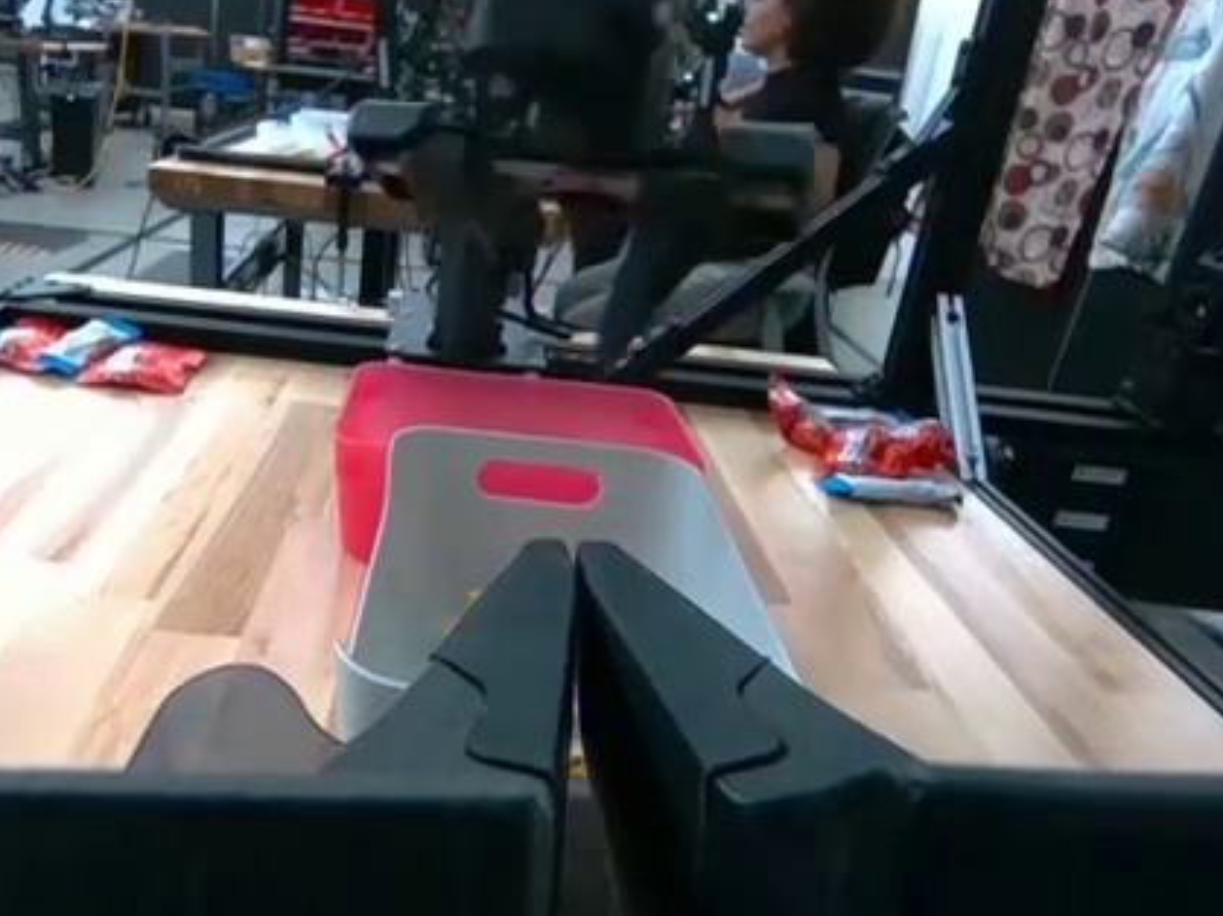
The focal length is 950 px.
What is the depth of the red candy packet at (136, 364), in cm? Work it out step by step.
Actual size ~ 7.0 cm
Opposite edges: (96, 360), (195, 372)
Size in pixels = sqrt((195 - 96)**2 + (372 - 360)**2) = 100 px
Depth = focal length * actual size / size in pixels = 950 * 7.0 / 100 = 66.5 cm
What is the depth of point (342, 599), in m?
0.442
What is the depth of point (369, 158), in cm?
39.8
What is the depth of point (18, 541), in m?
0.456
